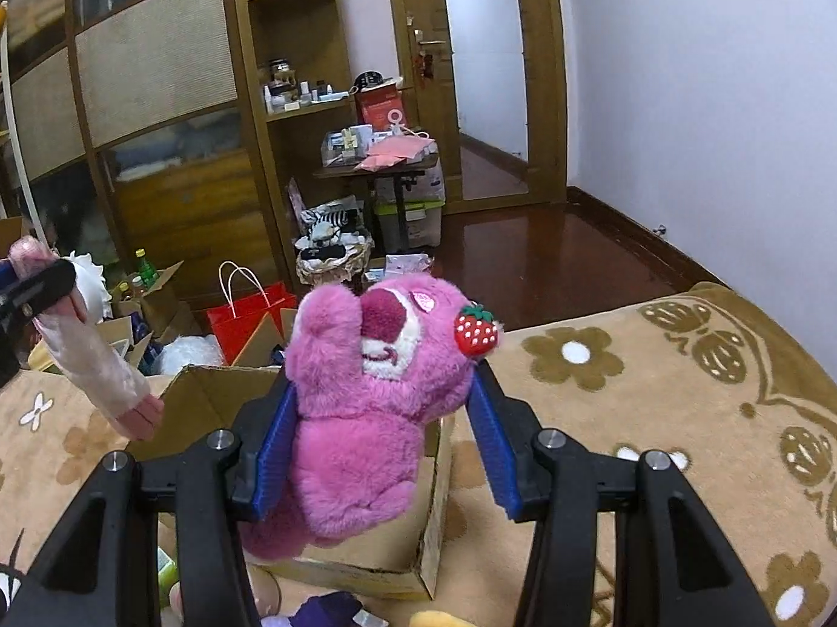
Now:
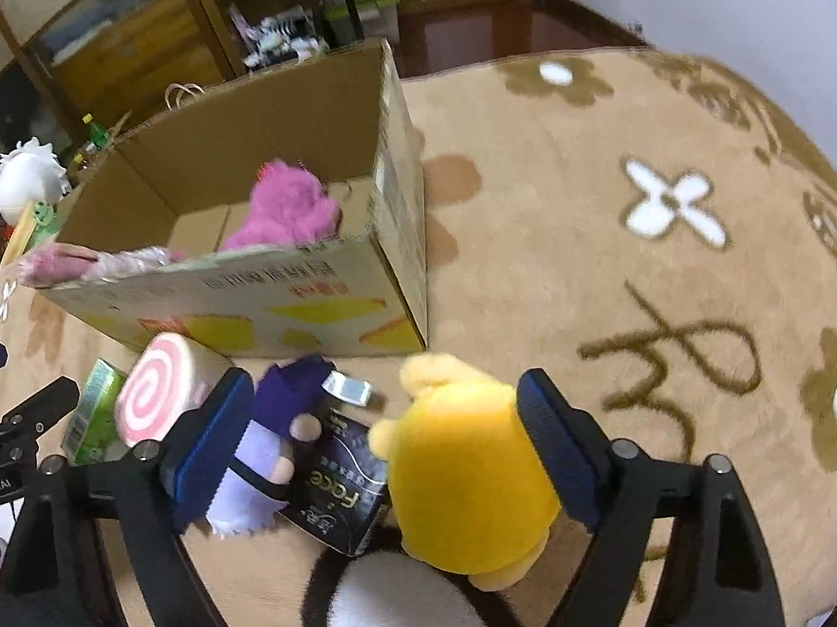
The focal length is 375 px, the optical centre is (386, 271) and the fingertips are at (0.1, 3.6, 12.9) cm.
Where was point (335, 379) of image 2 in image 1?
[362, 615]
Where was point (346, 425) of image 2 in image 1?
out of view
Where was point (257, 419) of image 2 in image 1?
out of view
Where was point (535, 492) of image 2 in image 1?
out of view
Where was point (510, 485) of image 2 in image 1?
out of view
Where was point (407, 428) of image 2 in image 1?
out of view
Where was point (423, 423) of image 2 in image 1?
out of view
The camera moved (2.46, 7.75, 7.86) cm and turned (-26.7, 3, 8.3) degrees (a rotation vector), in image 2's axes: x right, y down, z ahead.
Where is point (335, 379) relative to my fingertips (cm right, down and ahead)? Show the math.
Match in image 1: (362, 615)
Lens distortion: too large to triangulate
Depth by eye: about 17.6 cm
Right of the camera: about -2.5 cm
Down from the camera: about 5.3 cm
From the fingertips = (right, down, depth) - fingertips = (-2.5, 5.3, 17.6) - (0.1, 3.6, 12.9) = (-2.6, 1.7, 4.7) cm
Would closing now pinch that exact spot? no
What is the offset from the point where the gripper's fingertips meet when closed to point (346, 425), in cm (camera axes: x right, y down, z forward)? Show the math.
Match in image 1: out of view, so can't triangulate
Depth by eye: about 17.1 cm
Right of the camera: about -2.0 cm
Down from the camera: about 7.5 cm
From the fingertips = (right, down, depth) - fingertips = (-2.0, 7.5, 17.1) - (0.1, 3.6, 12.9) = (-2.1, 3.9, 4.2) cm
Would closing now pinch that exact spot? no
